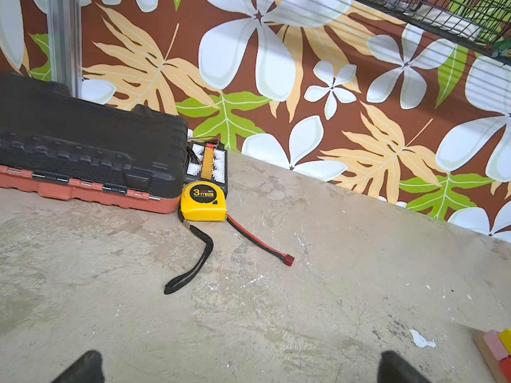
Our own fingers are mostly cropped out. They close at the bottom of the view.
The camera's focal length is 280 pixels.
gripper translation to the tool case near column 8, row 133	Left: 0.23 m, up: 0.03 m, forward: 0.23 m
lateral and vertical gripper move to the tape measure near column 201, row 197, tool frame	Left: 0.04 m, down: 0.06 m
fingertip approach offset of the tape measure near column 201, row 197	0.26 m
